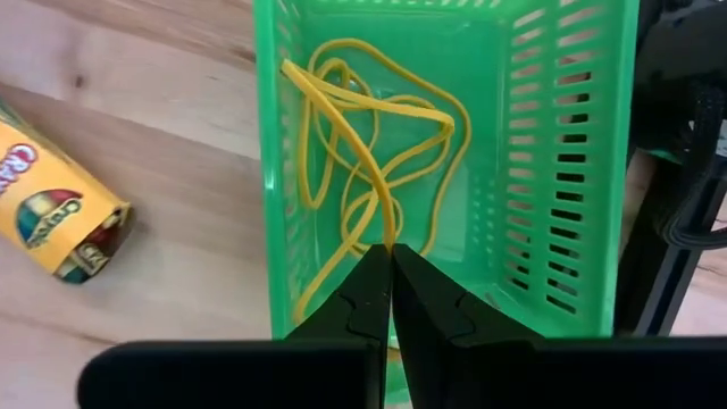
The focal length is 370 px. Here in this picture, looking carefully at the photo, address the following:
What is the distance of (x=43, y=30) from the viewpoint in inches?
5.45

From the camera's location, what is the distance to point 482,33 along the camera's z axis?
160mm

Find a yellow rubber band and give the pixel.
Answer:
(364,159)

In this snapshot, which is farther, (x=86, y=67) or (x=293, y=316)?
(x=86, y=67)

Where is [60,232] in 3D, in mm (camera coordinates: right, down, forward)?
(-110, 10, 133)

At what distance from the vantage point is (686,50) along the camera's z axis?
12.0 cm

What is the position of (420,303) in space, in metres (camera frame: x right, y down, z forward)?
(0.012, 0.020, 0.075)

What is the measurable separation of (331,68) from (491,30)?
72 mm

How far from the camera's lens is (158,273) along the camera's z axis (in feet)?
0.52

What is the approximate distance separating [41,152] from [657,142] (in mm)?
240

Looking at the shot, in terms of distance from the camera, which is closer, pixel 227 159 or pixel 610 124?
pixel 610 124

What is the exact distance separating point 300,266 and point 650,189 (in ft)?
0.58

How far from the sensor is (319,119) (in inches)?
6.00

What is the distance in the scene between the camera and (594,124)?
0.12m

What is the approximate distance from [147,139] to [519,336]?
15.2cm

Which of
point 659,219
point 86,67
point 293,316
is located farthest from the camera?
point 659,219

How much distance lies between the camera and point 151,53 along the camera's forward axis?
145 mm

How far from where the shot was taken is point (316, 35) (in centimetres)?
15.0
